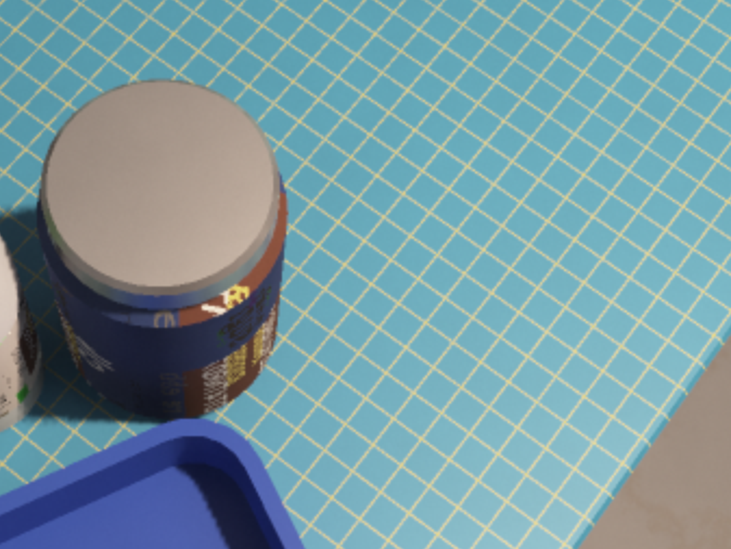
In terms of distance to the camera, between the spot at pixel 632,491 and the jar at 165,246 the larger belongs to the spot at pixel 632,491.
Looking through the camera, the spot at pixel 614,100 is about 62 cm away.
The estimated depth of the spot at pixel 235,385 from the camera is 54 cm.
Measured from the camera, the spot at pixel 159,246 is 45 cm away.
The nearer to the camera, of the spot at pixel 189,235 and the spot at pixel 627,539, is the spot at pixel 189,235.
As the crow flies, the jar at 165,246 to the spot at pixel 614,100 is 24 cm.
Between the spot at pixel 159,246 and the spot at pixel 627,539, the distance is 109 cm.
